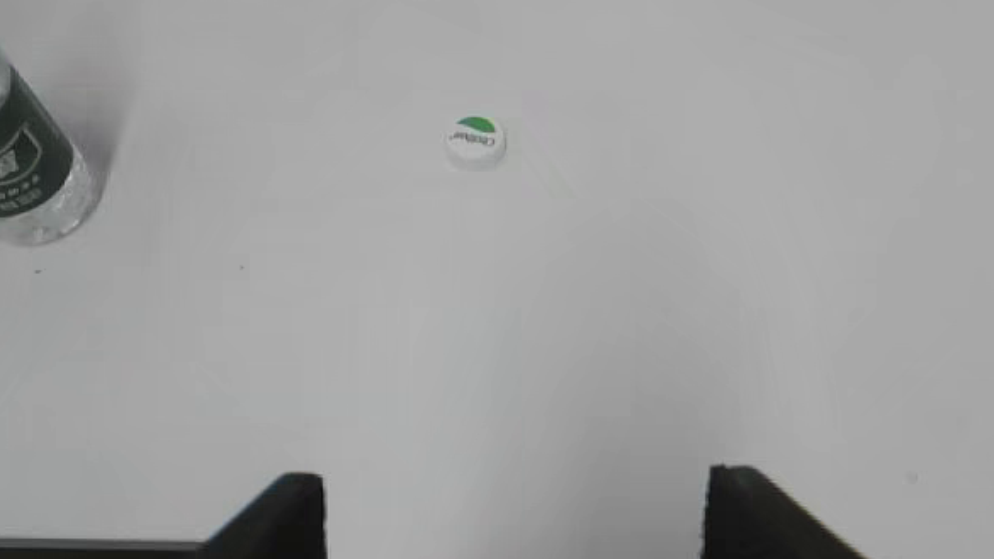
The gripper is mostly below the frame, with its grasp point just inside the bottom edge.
The sideways correction needed to align the end effector with the bottle is 8 inches to the left.
The bottle lies ahead of the gripper tips, along the gripper axis, by 11 inches.
